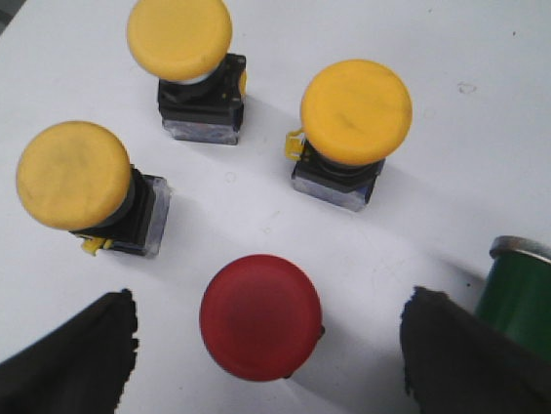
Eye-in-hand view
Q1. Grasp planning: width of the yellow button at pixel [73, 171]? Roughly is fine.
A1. About 4 cm, judging by the image.

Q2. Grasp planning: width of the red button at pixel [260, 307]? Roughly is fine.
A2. About 4 cm, judging by the image.

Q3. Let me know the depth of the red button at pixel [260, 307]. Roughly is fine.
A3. About 15 cm from the camera.

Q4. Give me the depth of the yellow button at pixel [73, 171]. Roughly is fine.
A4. Estimated at 16 cm.

